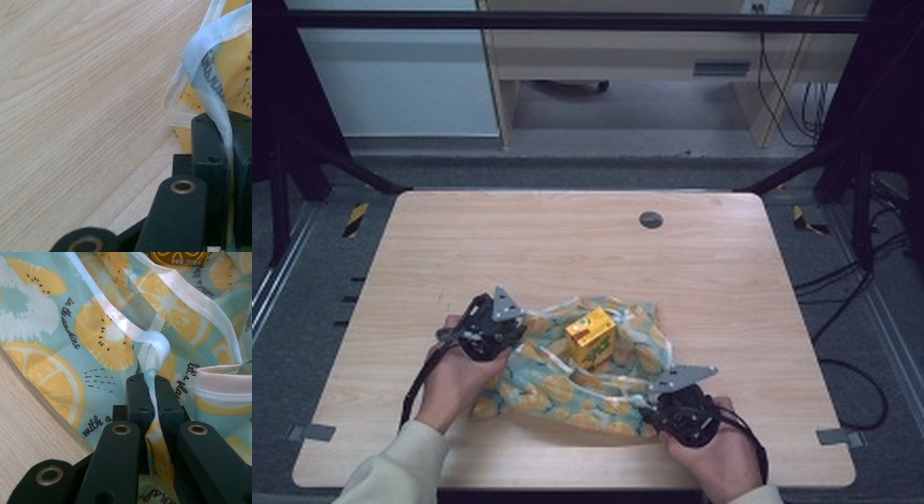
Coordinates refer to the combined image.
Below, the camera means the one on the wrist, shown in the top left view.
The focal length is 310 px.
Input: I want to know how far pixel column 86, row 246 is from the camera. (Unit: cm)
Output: 6 cm
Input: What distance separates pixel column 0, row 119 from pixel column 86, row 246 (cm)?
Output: 15 cm
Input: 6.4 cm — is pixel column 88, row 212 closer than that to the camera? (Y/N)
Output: N
